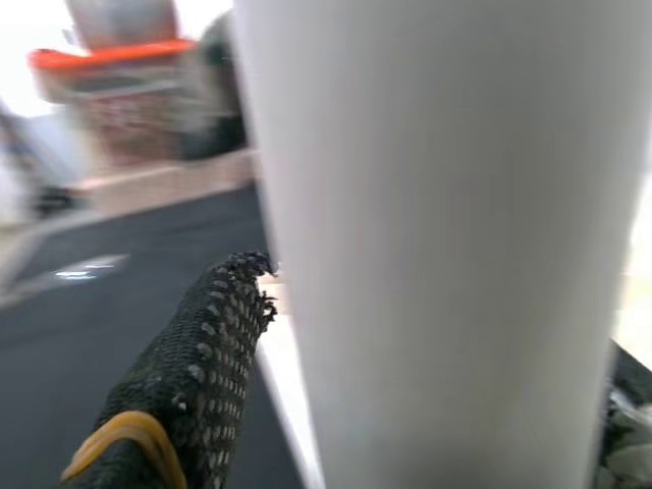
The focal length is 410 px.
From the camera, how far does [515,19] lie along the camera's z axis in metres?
0.04

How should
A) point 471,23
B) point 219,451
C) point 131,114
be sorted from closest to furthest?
point 471,23 < point 219,451 < point 131,114

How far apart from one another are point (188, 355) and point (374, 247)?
1.25 inches

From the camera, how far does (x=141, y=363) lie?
62 mm

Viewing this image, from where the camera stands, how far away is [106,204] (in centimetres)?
100.3

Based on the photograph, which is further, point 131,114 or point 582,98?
point 131,114

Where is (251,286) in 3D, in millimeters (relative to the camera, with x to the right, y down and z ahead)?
(-15, 9, 83)

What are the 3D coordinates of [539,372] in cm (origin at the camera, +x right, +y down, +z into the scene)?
(3.1, 1.9, 6.0)

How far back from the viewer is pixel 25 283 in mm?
521

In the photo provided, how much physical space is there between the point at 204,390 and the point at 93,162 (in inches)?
43.84

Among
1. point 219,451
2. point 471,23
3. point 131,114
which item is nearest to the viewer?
point 471,23

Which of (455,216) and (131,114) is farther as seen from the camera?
(131,114)

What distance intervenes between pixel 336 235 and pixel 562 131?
0.097 ft

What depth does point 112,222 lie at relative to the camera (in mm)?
702

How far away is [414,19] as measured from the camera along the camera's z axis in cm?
4.2

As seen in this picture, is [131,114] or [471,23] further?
[131,114]

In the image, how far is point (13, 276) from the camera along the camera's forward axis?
55.2 cm

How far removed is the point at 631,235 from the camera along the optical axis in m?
0.06

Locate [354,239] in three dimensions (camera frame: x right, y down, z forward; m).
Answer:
(0.003, 0.000, 0.056)

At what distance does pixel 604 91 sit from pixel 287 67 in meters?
0.04

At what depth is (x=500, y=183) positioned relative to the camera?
48mm

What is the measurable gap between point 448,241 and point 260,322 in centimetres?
4.8

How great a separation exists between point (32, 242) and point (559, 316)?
2.617ft
